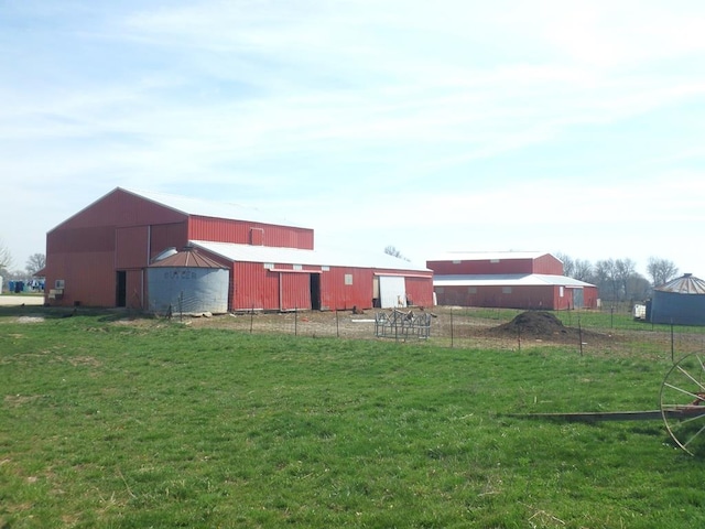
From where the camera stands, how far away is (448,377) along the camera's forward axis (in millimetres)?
14922

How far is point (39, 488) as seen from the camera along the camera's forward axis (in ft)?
27.5

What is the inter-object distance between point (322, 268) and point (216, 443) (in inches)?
1413

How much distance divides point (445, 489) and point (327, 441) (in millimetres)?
2639

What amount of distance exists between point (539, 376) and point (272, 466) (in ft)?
25.2

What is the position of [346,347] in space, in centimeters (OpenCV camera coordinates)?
(-20, 277, 2156)

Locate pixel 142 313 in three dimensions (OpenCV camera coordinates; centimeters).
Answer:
(-1187, 277, 3662)

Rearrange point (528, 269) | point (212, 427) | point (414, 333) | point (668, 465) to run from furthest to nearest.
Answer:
point (528, 269), point (414, 333), point (212, 427), point (668, 465)

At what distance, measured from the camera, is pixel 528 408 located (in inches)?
428

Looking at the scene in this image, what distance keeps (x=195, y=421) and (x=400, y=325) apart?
51.6 feet

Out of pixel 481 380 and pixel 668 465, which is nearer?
pixel 668 465

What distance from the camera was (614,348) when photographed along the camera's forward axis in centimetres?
2262

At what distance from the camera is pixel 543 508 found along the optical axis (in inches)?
262

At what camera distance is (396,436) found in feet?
31.6

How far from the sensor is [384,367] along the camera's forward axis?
16.9 m

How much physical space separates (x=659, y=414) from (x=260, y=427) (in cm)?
611

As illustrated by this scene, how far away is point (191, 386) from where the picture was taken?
1537 cm

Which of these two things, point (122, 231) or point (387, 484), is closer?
point (387, 484)

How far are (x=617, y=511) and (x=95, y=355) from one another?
1830 centimetres

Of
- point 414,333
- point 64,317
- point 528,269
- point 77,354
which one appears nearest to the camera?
point 77,354

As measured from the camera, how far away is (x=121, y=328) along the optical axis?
2942 cm

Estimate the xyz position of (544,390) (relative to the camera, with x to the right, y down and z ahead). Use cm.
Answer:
(367, 241, 1238)

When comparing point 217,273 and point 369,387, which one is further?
point 217,273
